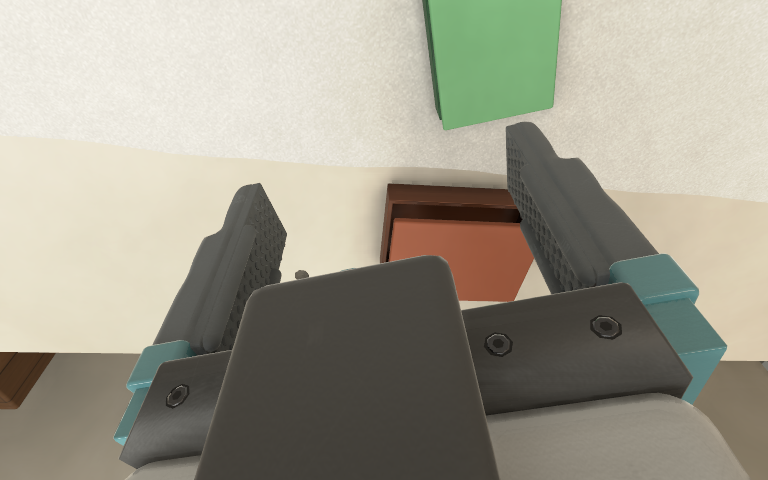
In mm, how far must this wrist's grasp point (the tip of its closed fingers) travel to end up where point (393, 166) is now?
204

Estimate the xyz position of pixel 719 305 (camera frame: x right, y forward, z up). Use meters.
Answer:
(0.442, 0.513, -0.086)

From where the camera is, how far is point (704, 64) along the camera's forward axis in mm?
307

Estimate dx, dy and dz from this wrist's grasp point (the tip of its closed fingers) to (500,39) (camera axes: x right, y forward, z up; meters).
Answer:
(0.074, 0.092, 0.106)

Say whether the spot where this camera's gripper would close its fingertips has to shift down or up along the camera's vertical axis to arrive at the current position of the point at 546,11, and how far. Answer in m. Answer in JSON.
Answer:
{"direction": "up", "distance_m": 0.118}

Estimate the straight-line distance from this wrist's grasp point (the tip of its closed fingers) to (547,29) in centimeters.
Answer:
17.5

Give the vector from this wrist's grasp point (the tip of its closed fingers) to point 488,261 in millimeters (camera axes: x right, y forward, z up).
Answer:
(95, 202, -42)

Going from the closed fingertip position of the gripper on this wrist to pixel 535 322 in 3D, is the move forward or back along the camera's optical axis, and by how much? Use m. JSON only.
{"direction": "back", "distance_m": 0.088}

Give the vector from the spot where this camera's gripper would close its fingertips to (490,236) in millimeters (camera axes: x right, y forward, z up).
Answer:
(92, 182, -19)

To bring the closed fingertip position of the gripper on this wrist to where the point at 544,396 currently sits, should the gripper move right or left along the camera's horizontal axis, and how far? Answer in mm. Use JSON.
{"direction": "right", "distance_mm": 24}

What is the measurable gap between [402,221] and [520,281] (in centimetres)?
14.1

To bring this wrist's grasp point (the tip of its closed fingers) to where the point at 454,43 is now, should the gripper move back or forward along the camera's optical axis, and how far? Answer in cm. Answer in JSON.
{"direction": "forward", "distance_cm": 9.3}

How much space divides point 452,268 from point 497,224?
0.060 m

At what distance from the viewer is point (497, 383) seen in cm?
6.2

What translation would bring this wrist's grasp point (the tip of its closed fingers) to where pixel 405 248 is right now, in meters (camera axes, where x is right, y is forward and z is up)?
(0.018, 0.187, -0.030)

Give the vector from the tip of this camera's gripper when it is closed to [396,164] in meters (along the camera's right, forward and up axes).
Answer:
(0.011, 0.198, 0.046)

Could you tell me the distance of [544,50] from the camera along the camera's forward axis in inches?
10.01

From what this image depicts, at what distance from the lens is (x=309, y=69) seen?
0.298m

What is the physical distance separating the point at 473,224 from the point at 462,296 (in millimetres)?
93

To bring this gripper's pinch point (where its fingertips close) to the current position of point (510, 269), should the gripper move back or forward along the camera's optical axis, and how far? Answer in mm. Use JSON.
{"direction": "forward", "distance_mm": 211}
